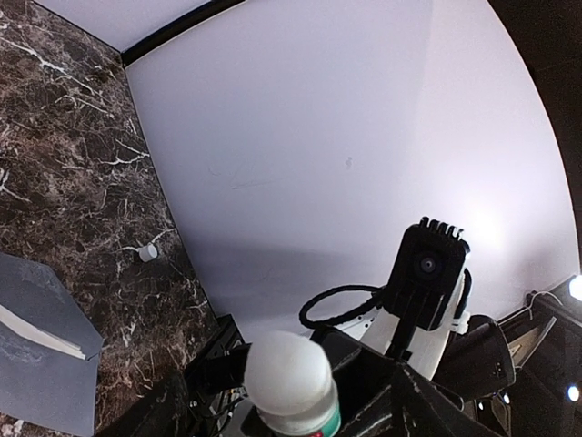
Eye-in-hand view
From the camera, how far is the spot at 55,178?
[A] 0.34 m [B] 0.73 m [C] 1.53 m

[A]

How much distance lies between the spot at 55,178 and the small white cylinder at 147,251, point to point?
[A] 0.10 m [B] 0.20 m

[B]

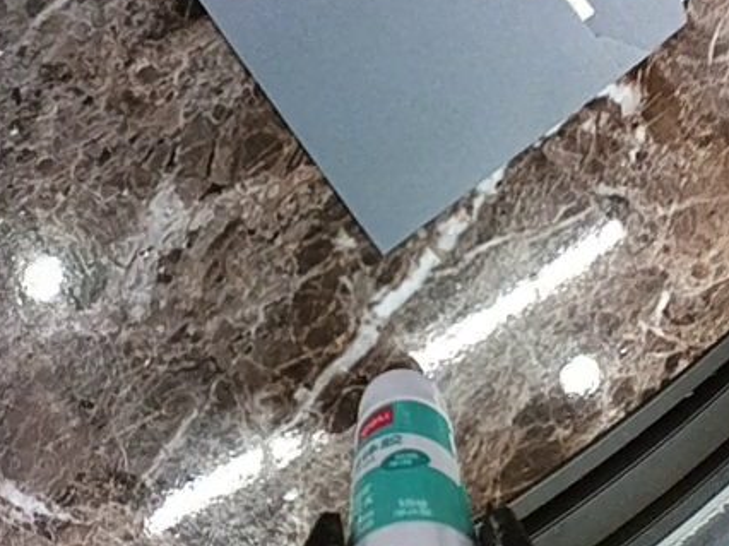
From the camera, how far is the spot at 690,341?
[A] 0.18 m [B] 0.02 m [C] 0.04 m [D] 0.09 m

[A]

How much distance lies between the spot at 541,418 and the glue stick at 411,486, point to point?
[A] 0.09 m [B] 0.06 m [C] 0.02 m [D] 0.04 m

[A]

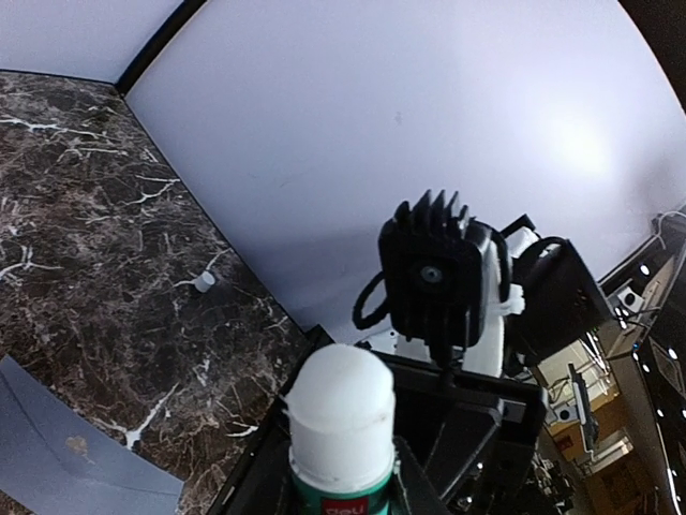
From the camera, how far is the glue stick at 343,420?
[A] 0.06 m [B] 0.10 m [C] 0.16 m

[A]

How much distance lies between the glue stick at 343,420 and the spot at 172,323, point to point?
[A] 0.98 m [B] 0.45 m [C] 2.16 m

[B]

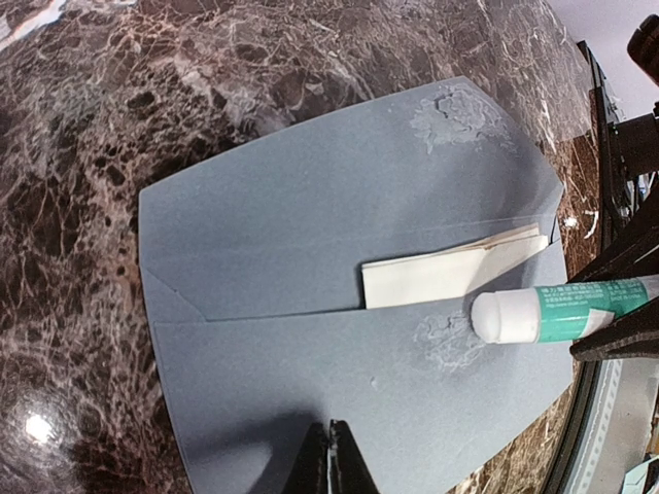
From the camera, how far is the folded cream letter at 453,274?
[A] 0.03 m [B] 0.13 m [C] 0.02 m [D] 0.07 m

[B]

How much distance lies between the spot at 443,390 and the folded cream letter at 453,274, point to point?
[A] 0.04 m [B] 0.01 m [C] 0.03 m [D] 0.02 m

[A]

